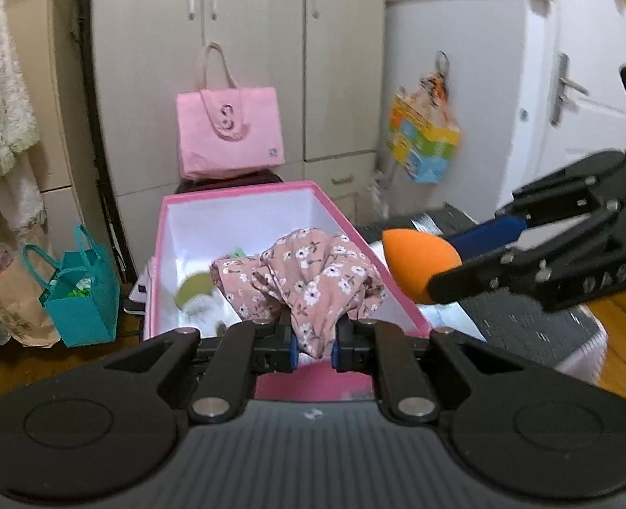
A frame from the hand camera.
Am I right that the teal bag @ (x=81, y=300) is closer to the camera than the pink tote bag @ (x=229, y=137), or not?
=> yes
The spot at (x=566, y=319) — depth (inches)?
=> Looks like 15.4 inches.
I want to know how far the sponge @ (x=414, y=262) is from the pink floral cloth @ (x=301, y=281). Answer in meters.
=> Estimated: 0.078 meters.
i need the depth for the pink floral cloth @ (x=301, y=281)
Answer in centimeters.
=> Estimated at 13.6 centimeters.
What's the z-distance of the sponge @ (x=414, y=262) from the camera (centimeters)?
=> Roughly 18.6 centimeters.
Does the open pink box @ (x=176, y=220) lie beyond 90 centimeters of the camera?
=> no
